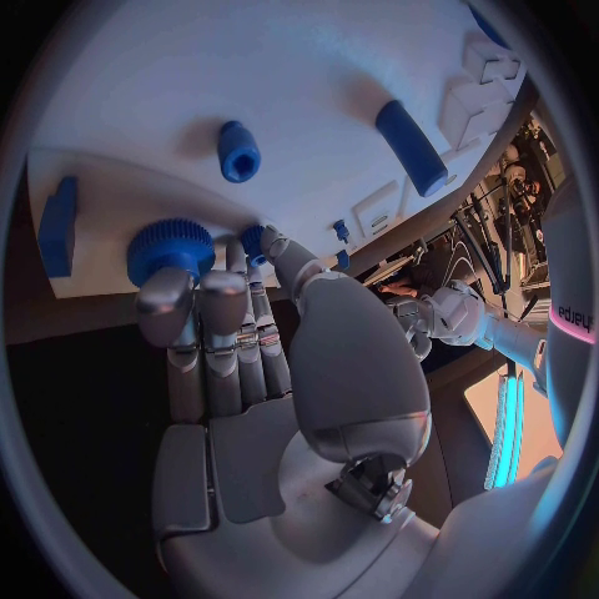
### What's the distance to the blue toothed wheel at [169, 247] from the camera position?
Maybe 7.6 centimeters.

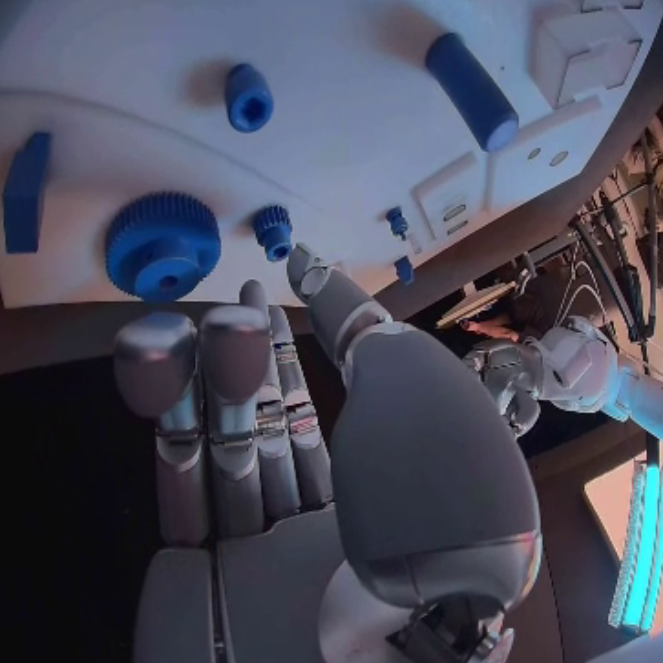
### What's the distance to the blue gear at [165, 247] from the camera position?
Maybe 9.5 centimeters.

